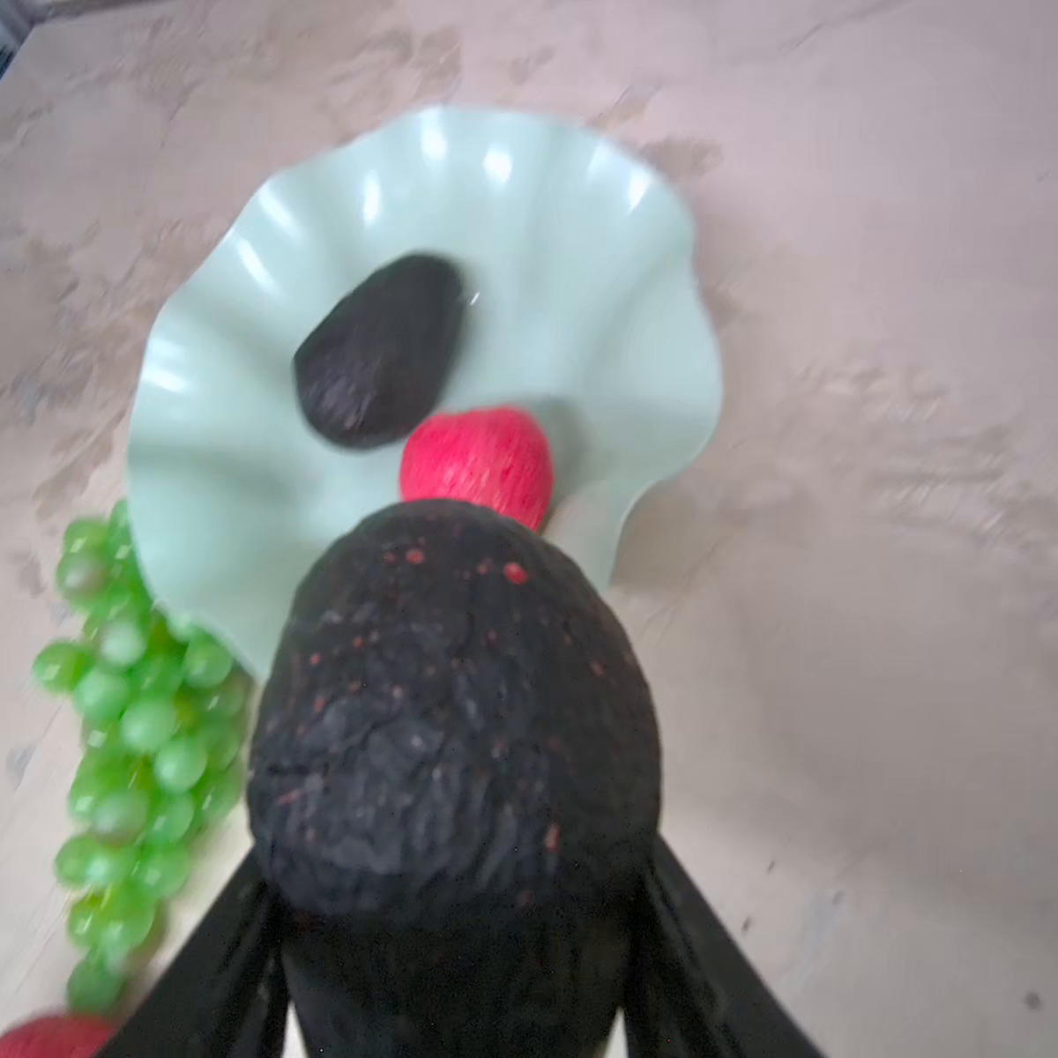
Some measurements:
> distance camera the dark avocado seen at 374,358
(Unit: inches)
9.5 inches
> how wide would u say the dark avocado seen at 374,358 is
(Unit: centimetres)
5.8 centimetres
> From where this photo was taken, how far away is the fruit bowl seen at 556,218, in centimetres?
24.2 centimetres
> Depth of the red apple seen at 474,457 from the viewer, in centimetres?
21.0 centimetres
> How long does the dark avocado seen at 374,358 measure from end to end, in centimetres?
9.3 centimetres
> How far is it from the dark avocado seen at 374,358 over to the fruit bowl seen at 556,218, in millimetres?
91 millimetres
